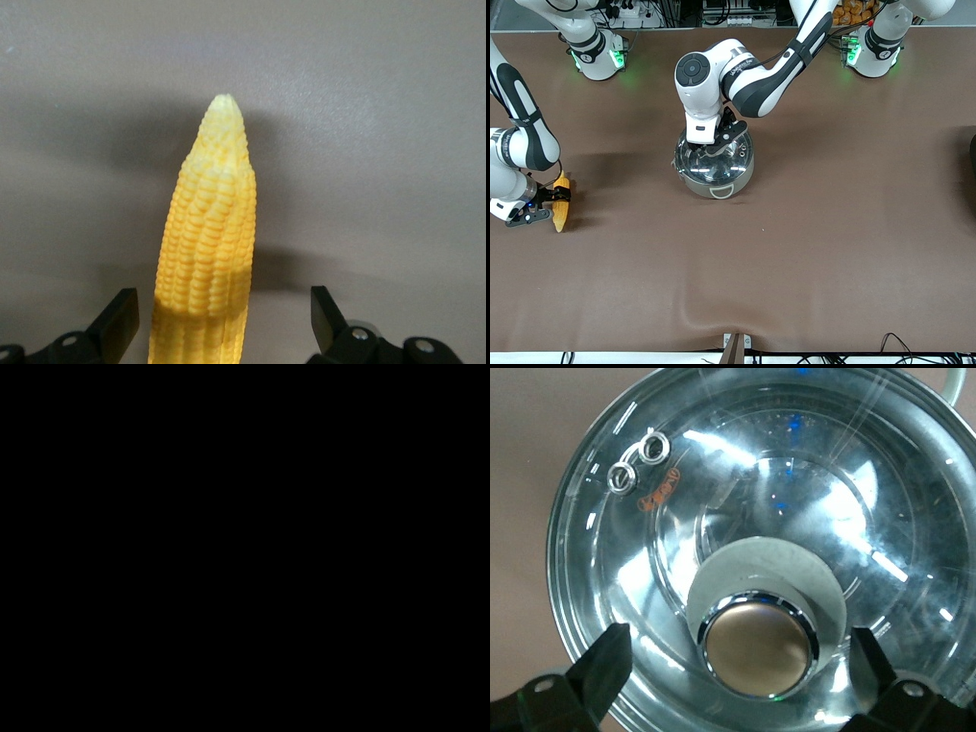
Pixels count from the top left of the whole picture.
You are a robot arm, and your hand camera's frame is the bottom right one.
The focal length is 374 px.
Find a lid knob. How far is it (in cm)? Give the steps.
Location: (757, 644)
Endpoints: (723, 610), (792, 687)
Size in the image = sqrt((792 - 723)^2 + (687 - 610)^2) = 103 px
Real size: about 3.7 cm
Depth = focal length * real size / size in the image = 374 * 3.7 / 103 = 13.4 cm
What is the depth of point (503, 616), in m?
0.359
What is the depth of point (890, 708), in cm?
9.5
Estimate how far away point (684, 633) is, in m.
0.208
